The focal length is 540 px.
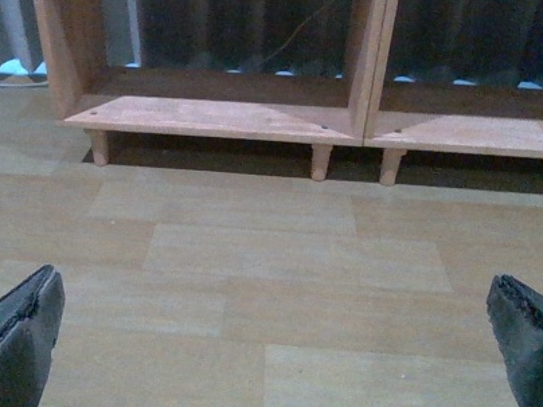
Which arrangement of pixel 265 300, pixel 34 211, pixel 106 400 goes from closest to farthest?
pixel 106 400 < pixel 265 300 < pixel 34 211

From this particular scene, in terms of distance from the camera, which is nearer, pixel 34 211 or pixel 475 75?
pixel 34 211

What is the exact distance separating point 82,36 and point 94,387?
2.463 ft

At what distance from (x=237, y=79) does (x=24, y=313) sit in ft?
4.015

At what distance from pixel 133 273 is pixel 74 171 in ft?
1.108

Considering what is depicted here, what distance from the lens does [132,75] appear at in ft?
4.069

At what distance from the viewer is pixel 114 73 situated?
1.248 metres

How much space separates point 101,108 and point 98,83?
0.428ft

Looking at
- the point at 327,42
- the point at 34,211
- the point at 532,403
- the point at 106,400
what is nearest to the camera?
the point at 532,403

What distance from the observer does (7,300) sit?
0.084 metres

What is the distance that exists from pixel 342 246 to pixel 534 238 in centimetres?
34.4

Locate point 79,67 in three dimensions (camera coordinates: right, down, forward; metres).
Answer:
(-0.408, -0.289, 1.100)

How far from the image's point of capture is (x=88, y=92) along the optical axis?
1158 millimetres

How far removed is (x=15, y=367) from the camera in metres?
0.081

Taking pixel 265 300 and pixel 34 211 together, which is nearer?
pixel 265 300

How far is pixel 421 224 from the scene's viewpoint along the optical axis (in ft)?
3.232

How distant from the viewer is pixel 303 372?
70.6cm

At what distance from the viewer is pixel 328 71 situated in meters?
1.349

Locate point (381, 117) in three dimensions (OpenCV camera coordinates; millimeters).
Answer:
(224, -178, 1120)

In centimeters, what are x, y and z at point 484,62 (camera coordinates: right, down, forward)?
(51.2, -34.2, 132.1)

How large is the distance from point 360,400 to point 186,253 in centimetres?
35.8

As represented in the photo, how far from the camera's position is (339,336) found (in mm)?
761
